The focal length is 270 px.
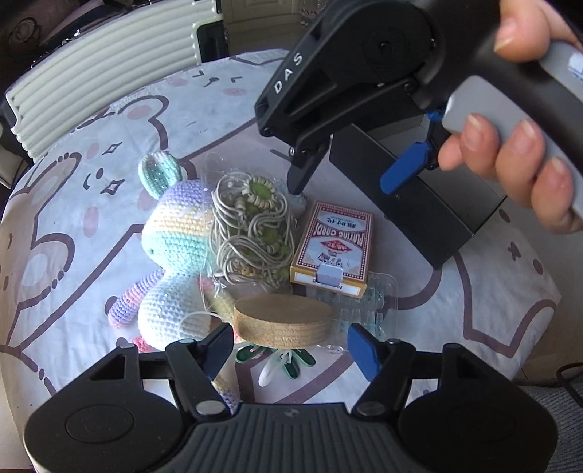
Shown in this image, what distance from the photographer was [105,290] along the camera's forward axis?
0.757ft

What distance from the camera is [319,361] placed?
8.14 inches

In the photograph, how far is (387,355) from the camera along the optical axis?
0.101 m

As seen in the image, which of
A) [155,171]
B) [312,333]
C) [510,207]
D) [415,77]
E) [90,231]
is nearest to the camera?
[415,77]

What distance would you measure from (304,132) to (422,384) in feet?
0.699

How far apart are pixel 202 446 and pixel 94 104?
1.926ft

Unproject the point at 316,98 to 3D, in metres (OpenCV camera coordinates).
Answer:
(0.011, -0.073, 0.101)

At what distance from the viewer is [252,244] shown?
191 mm

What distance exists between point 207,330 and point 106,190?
0.805 feet

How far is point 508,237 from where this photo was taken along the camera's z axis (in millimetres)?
264

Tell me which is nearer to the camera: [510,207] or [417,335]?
[417,335]

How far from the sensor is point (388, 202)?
0.252 meters

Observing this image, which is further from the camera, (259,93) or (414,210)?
(259,93)

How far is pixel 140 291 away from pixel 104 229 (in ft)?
0.400

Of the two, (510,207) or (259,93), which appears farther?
(259,93)

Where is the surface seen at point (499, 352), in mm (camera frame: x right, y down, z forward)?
(210, 87, 204)

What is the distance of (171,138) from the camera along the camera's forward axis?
12.80 inches

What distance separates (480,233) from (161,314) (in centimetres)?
33.6

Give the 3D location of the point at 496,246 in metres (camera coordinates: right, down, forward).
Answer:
(0.247, -0.024, 0.257)

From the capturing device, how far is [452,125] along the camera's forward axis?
9.6 cm

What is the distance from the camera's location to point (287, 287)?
22.4 centimetres

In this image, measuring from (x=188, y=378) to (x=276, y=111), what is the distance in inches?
4.29

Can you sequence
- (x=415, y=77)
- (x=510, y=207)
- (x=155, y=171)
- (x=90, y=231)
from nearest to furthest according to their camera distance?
1. (x=415, y=77)
2. (x=155, y=171)
3. (x=90, y=231)
4. (x=510, y=207)
